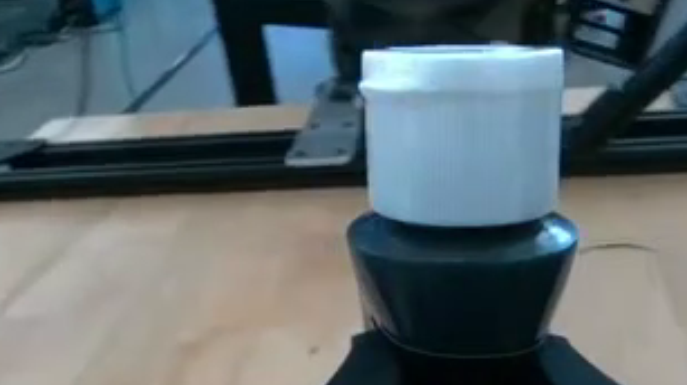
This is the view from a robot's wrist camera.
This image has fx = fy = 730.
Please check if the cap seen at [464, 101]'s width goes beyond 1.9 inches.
nope
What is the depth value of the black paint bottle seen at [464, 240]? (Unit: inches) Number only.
3.4
